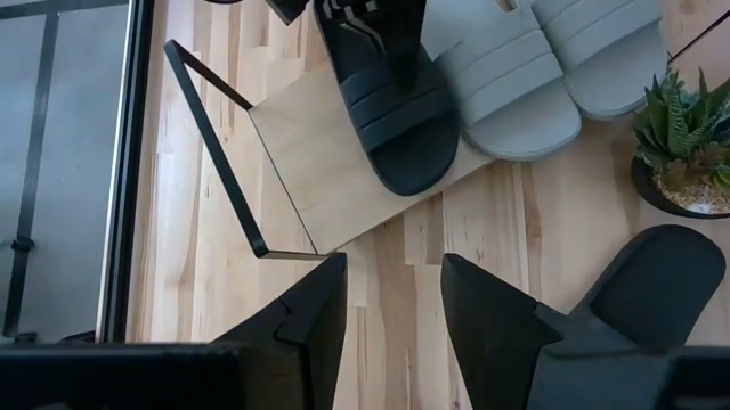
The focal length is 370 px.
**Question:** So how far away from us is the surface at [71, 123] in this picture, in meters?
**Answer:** 1.692

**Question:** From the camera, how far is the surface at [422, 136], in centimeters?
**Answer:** 32.9

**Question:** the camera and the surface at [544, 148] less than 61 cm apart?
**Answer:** Yes.

